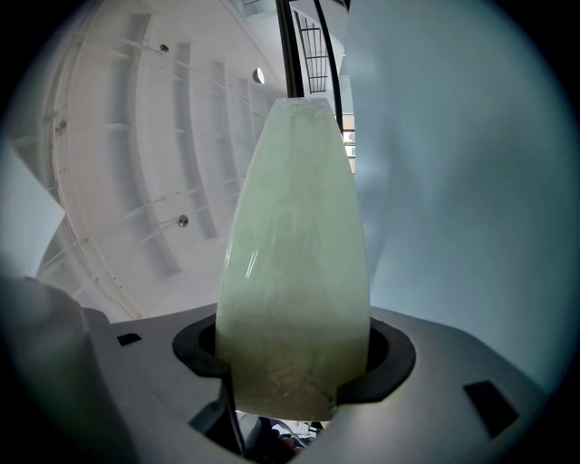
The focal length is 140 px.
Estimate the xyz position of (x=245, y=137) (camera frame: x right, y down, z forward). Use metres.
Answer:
(-1.563, -3.208, 4.011)

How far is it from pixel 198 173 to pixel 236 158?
1.58m

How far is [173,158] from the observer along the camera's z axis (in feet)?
6.72

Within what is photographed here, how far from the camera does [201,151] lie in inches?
104.57

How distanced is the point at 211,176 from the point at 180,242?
1822mm

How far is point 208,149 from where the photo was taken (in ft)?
9.37

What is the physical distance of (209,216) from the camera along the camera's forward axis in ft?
9.96

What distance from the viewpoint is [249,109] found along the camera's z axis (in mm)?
3819

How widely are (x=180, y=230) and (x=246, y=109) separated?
14.959 feet

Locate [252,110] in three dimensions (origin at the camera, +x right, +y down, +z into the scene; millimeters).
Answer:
(-1389, -4368, 3882)

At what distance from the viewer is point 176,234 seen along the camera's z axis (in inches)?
82.79

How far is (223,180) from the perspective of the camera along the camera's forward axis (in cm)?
346.7

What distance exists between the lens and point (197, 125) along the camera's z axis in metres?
2.36

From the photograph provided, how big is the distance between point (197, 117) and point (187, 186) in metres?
1.76

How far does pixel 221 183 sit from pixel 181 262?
227.1 centimetres

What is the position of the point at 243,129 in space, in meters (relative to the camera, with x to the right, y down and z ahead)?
(-1.604, -3.443, 3.851)

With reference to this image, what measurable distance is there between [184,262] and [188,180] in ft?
5.59

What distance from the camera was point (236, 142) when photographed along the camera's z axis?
3.75 metres
